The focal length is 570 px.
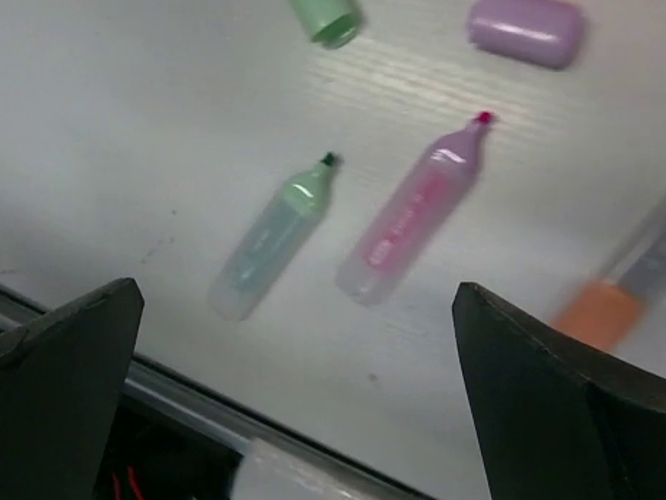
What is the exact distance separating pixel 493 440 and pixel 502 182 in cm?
15.3

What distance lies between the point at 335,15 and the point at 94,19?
153 millimetres

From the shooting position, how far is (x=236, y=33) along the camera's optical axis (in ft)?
0.930

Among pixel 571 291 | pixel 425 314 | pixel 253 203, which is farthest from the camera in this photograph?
pixel 253 203

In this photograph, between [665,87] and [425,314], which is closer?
[665,87]

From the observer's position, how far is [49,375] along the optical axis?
0.330 ft

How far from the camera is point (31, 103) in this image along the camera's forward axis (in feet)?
1.109

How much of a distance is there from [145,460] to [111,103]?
8.21 inches

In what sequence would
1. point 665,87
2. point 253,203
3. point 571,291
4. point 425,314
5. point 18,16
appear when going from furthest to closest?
1. point 18,16
2. point 253,203
3. point 425,314
4. point 571,291
5. point 665,87

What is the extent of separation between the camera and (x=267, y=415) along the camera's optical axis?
0.310 m

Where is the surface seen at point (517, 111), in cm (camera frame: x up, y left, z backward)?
(5.9, -7.9, -24.3)

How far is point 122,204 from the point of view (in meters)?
0.324

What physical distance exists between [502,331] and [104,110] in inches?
11.05

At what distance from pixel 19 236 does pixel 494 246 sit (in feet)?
0.961

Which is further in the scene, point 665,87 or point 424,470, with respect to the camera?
point 424,470

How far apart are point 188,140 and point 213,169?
0.022m

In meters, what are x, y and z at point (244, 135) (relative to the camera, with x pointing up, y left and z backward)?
(0.059, 0.046, -0.290)

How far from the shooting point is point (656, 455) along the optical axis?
0.206 feet

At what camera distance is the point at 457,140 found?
250 mm

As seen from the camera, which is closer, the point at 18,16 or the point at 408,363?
the point at 408,363

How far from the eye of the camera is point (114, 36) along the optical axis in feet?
1.016

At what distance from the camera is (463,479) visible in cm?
27.6

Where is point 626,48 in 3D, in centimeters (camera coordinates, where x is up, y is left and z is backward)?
(8.1, -11.8, -22.5)
